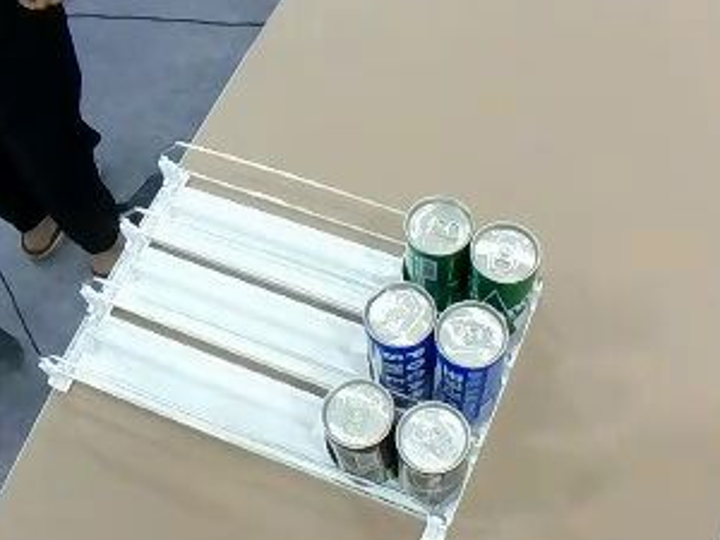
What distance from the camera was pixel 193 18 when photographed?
222.7cm

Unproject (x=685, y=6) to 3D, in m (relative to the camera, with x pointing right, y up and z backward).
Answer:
(0.373, 0.316, -0.931)

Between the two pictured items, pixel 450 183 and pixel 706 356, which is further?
pixel 450 183

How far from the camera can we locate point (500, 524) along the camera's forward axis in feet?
2.202

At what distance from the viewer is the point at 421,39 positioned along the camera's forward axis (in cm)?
91.7

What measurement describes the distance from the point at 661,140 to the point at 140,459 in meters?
0.589

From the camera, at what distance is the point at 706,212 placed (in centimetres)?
79.7

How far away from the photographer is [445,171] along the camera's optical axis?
2.733 ft

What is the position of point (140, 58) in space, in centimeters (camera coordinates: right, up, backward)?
(-57.1, 56.4, -218.6)

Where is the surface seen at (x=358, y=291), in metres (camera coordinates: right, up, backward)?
(-0.001, -0.019, -0.771)

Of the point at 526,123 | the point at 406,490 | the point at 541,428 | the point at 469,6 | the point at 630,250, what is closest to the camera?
the point at 406,490

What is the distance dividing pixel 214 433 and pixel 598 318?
1.154 ft

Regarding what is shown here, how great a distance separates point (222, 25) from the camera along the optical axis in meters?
2.208

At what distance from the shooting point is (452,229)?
63.8 centimetres

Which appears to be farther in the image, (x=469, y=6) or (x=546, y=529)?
(x=469, y=6)

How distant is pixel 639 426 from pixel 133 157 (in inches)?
62.88

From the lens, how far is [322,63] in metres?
0.908

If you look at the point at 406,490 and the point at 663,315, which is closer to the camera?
the point at 406,490

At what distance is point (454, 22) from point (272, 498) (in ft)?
1.791

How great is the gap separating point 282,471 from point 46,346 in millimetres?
1257

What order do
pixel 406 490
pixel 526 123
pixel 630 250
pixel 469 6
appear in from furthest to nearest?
pixel 469 6
pixel 526 123
pixel 630 250
pixel 406 490

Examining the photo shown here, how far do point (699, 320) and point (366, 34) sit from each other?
461 millimetres

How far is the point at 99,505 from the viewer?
69.8 cm
